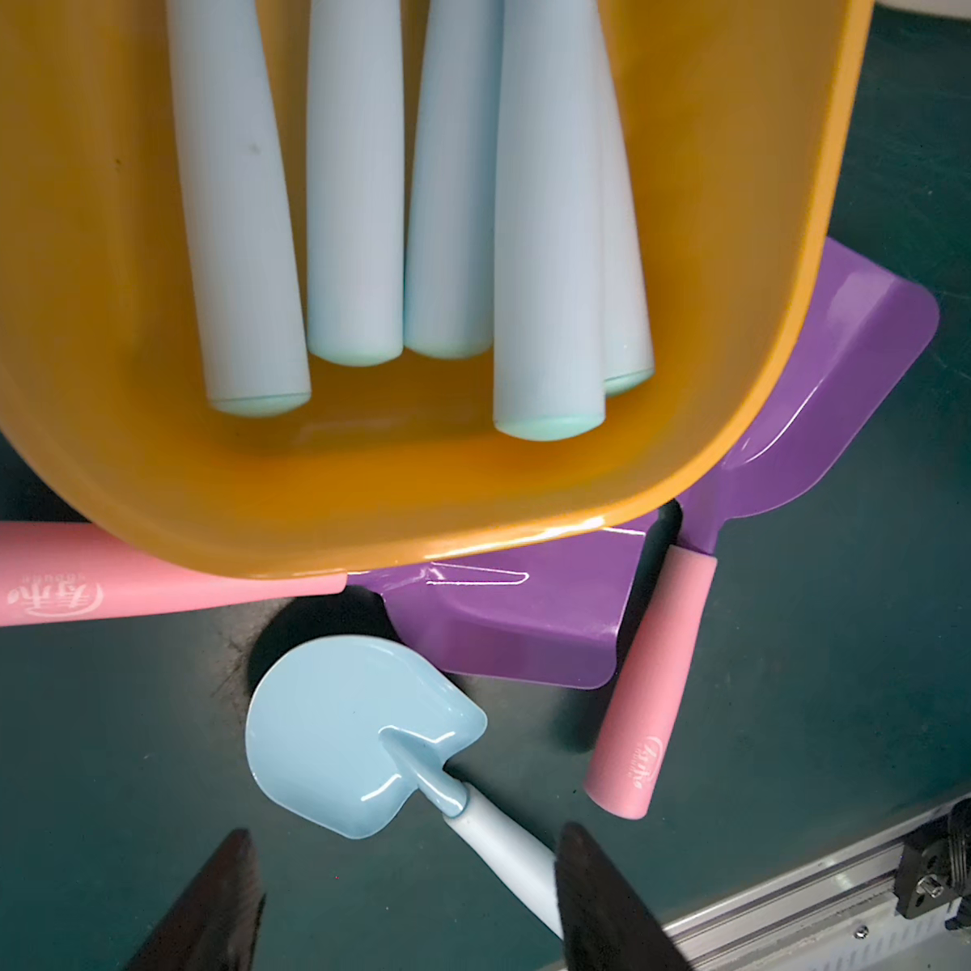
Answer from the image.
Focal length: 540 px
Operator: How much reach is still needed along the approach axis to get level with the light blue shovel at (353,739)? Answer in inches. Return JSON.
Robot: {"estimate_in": 3.1}
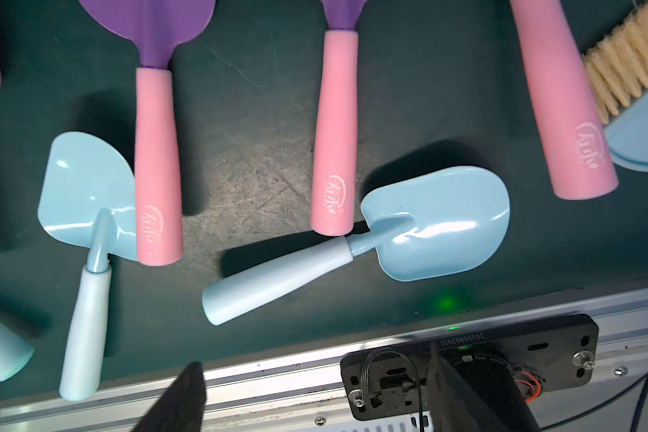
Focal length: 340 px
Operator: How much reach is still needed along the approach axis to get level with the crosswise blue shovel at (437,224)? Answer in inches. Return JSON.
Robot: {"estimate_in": 4.9}
